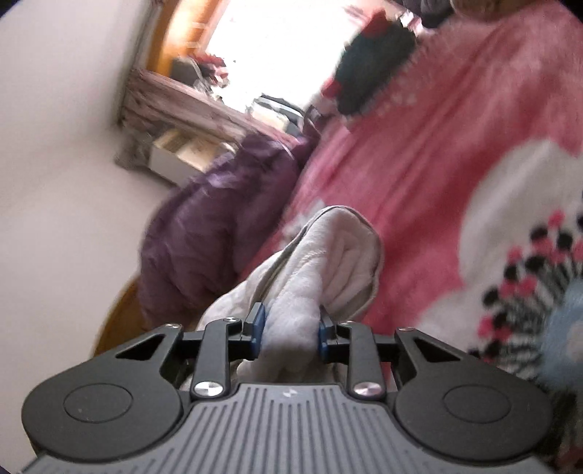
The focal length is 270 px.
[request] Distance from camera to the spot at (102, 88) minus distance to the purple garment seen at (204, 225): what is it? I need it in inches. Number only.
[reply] 36.2
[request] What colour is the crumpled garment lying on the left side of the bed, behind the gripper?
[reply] The garment is purple.
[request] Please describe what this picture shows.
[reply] A dark gripper holds a bunched-up pale cloth over a bed with a patterned cover, with other clothes lying further back, in a view that is tilted to one side.
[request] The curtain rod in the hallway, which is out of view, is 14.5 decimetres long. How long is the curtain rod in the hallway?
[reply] The curtain rod in the hallway is 14.5 decimetres long.
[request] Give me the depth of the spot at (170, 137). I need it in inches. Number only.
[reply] 87.9
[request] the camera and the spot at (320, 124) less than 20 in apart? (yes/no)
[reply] No.
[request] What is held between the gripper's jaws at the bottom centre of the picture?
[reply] A bunched-up piece of cloth
